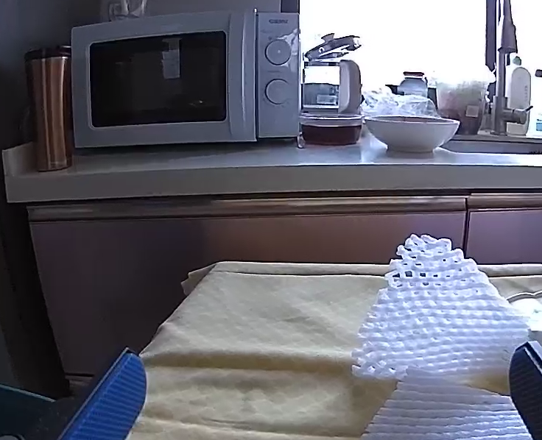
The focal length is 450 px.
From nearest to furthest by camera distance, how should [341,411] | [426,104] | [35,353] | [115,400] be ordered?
[115,400], [341,411], [35,353], [426,104]

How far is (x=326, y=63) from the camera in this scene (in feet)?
3.55

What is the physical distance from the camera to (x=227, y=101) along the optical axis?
78.2 centimetres

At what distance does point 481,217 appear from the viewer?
67.6cm

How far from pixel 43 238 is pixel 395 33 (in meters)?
1.11

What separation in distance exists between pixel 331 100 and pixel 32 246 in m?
0.77

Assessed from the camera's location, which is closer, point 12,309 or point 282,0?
point 12,309

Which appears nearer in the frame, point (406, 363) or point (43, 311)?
point (406, 363)

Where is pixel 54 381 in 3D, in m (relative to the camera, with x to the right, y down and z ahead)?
(-0.423, 0.305, 0.755)

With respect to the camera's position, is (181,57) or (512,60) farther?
(512,60)

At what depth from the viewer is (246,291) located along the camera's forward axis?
1.420ft

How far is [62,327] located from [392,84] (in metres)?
1.01

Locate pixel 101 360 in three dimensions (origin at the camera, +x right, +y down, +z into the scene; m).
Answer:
(-0.309, 0.247, 0.740)

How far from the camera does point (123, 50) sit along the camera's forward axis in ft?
2.57

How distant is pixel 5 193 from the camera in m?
0.65

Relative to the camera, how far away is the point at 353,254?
2.256ft

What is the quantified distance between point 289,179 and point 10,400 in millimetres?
474

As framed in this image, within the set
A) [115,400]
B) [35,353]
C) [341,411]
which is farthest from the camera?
[35,353]

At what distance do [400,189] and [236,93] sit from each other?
0.33 meters

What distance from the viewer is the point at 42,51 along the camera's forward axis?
62.6cm

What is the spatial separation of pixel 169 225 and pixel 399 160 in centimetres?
37.3

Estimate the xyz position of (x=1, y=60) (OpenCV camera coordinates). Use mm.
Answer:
(-456, -258, 616)

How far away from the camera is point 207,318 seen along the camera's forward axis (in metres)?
0.38
